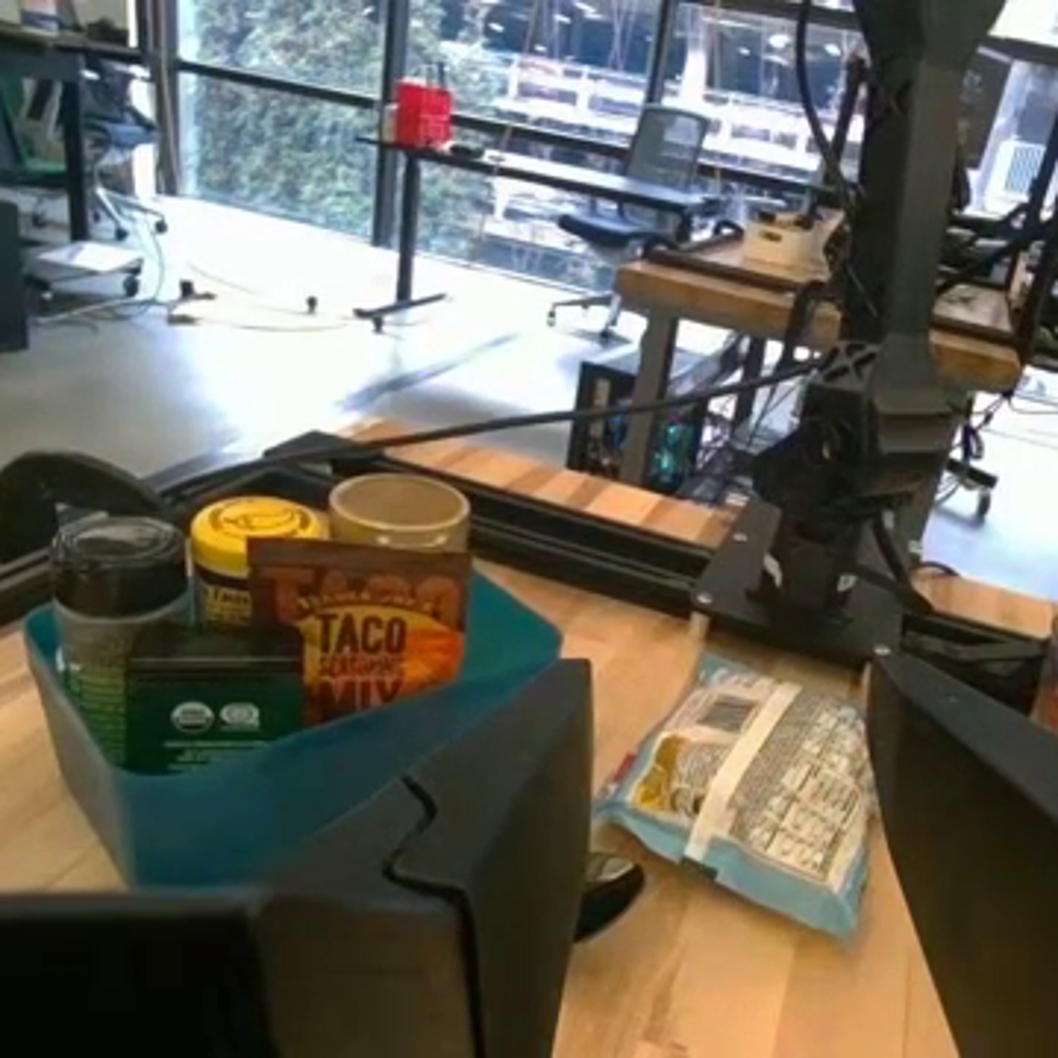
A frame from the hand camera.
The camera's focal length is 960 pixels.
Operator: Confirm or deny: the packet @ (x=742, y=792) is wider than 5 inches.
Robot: no
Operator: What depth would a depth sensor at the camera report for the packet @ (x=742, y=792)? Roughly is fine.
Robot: approx. 15 inches
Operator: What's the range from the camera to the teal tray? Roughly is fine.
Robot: approx. 13 inches
